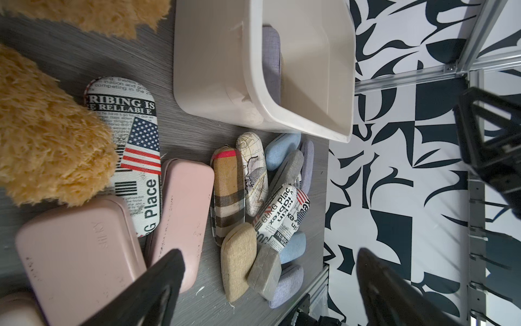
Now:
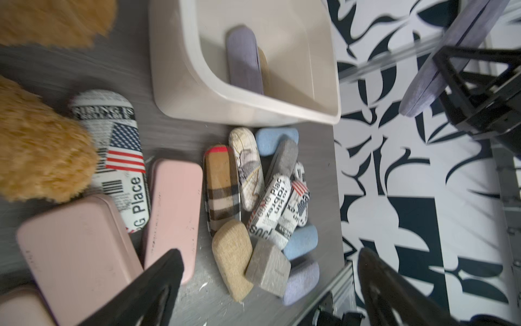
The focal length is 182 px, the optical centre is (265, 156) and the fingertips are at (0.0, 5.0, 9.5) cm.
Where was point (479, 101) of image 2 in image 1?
[488, 156]
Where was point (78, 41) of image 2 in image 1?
[124, 31]
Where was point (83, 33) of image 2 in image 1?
[132, 23]
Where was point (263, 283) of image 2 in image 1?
[265, 290]
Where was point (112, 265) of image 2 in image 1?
[122, 276]
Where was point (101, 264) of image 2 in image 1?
[110, 274]
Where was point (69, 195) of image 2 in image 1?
[85, 199]
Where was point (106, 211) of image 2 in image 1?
[120, 217]
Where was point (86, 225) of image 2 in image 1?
[98, 233]
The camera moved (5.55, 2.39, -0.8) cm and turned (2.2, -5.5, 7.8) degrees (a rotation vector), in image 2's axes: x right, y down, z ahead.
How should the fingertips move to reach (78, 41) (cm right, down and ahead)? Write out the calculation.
In image 1: (124, 31)
Lens distortion: small
With the camera's turn undone = (124, 31) rotated by (-2.2, 5.5, -7.8) degrees = (139, 66)
Parallax in x = 139 - 78 = 61 px
Pixels from centre = 139 - 265 = -126 px
Depth = (focal length * move right - pixels from centre * move ahead) / parallax = (182 * 5.55 - (-126) * (-0.8)) / 61 = (1010.1 - 100.8) / 61 = 909.3 / 61 = 14.9 cm
Right of the camera ~ -15.4 cm
Down from the camera ~ -8.9 cm
Offset = (right, down, depth) - fingertips = (-15.4, -8.9, 14.9) - (0.0, 5.0, 9.5) = (-15.4, -13.9, 5.4) cm
Would closing now pinch that exact spot? no
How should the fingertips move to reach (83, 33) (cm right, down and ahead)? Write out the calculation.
In image 1: (132, 23)
Lens distortion: small
With the camera's turn undone = (132, 23) rotated by (-2.2, 5.5, -7.8) degrees = (145, 58)
Parallax in x = 145 - 83 = 62 px
Pixels from centre = 145 - 265 = -120 px
Depth = (focal length * move right - pixels from centre * move ahead) / parallax = (182 * 5.55 - (-120) * (-0.8)) / 62 = (1010.1 - 96) / 62 = 914.1 / 62 = 14.7 cm
Right of the camera ~ -14.7 cm
Down from the camera ~ -9.4 cm
Offset = (right, down, depth) - fingertips = (-14.7, -9.4, 14.7) - (0.0, 5.0, 9.5) = (-14.7, -14.4, 5.2) cm
Would closing now pinch that exact spot? no
